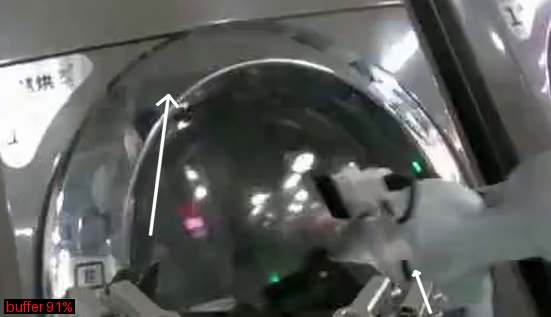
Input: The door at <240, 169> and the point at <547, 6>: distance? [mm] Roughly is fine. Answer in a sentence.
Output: It's about 618 millimeters.
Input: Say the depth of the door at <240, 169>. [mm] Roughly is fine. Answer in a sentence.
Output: I'd estimate 573 millimeters.
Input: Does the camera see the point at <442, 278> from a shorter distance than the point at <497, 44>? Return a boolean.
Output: True
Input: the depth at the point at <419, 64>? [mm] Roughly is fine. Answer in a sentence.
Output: It's 712 millimeters away.
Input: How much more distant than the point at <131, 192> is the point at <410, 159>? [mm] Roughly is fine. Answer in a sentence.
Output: Depth difference is 133 millimeters.
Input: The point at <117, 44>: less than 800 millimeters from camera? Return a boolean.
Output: True
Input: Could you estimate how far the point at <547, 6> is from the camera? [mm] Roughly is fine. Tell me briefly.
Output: About 812 millimeters from the camera.
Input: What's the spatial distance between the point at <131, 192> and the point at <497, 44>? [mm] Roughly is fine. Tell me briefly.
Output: 624 millimeters
